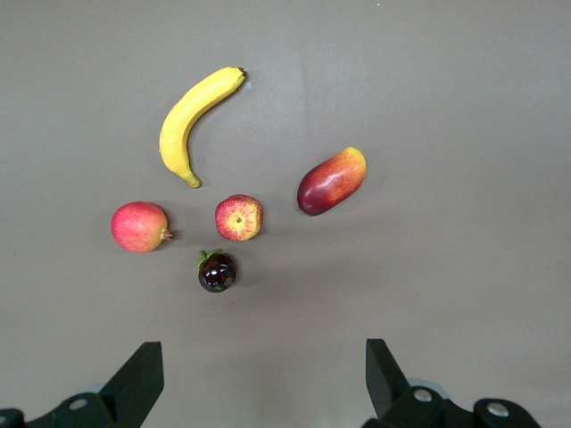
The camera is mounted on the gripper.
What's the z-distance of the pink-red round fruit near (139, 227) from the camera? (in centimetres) 49.0 centimeters.
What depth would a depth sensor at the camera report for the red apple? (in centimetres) 49.5 centimeters.
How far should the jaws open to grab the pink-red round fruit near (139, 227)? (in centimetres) 7.8 centimeters.
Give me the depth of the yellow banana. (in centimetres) 49.5 centimeters.
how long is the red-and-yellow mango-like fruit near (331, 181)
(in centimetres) 11.6 centimeters.
